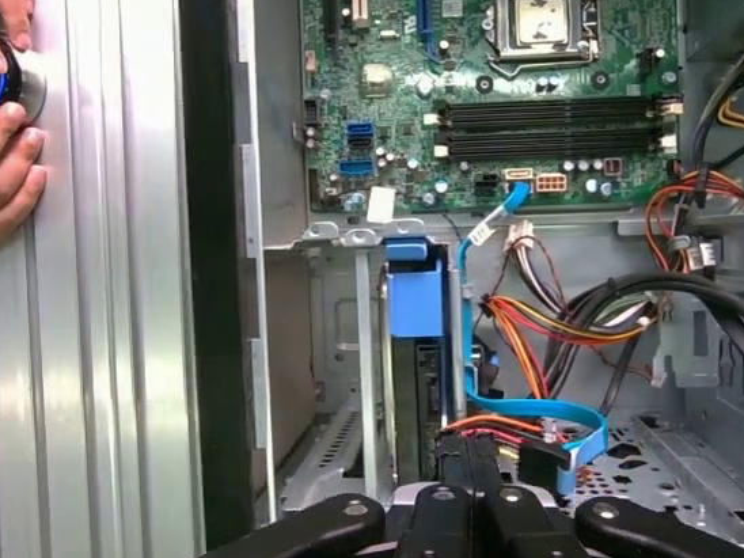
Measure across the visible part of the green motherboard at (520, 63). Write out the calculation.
Actual size ≈ 24.7 cm
Endpoints: (303, 68), (677, 60)
Size in the image = √((677 - 303)² + (68 - 60)²) = 374 px
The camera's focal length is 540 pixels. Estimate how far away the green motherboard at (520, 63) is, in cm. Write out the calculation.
Depth = focal length · actual size / size in the image = 540 · 24.7 / 374 = 35.7 cm
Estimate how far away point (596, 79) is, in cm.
35.1
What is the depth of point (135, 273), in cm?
39.1
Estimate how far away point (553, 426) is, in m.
0.217
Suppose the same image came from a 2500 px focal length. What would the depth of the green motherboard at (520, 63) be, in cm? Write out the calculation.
Depth = focal length · actual size / size in the image = 2500 · 24.7 / 374 = 165.1 cm
